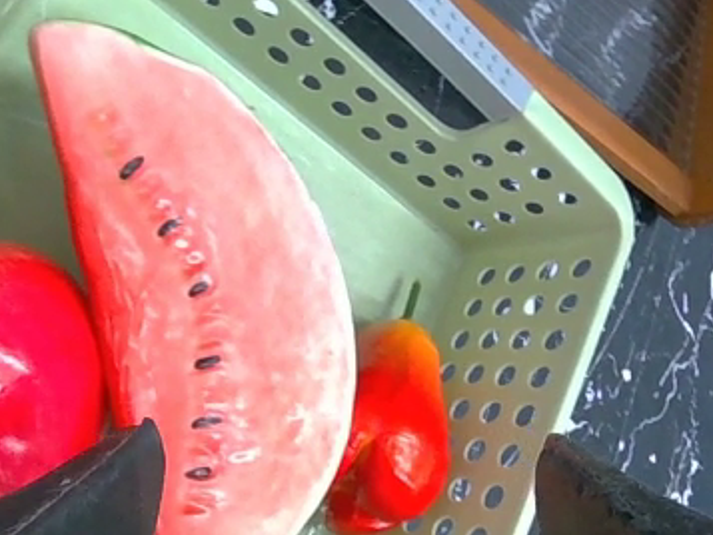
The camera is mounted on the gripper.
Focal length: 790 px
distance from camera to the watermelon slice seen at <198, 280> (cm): 20.3
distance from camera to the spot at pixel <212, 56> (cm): 28.5
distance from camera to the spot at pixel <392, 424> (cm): 24.0
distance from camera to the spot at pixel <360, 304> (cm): 30.9
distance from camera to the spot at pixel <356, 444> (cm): 23.6
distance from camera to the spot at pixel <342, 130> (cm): 29.9
